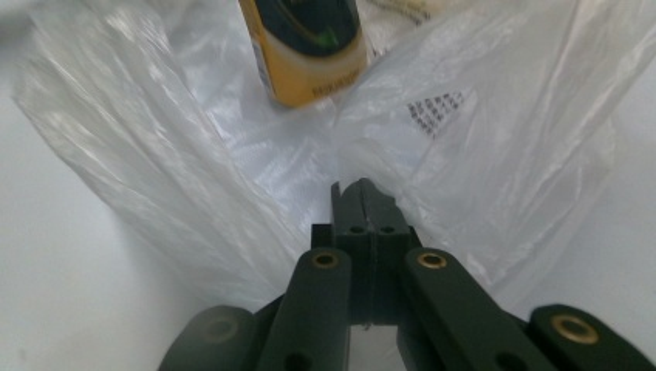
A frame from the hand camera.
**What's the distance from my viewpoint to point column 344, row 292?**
Relative to the camera, point column 344, row 292 sits at a depth of 6.1 centimetres.

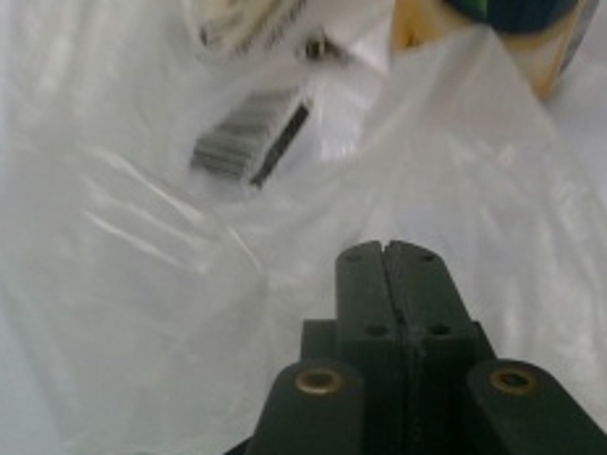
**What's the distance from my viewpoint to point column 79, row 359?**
Relative to the camera, point column 79, row 359 sits at a depth of 12.8 centimetres.

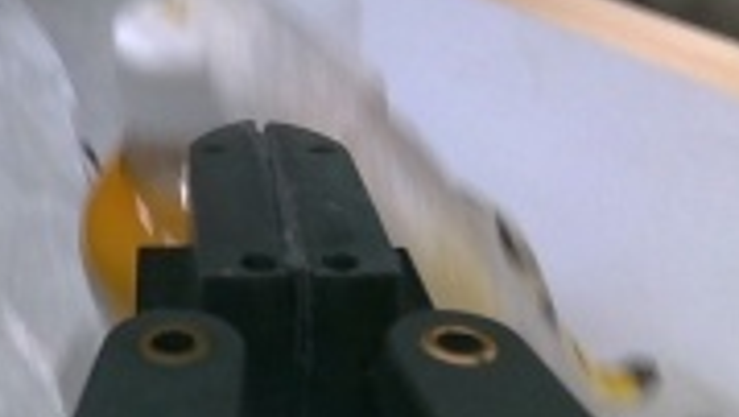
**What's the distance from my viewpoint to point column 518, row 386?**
Relative to the camera, point column 518, row 386 sits at a depth of 6.8 centimetres.

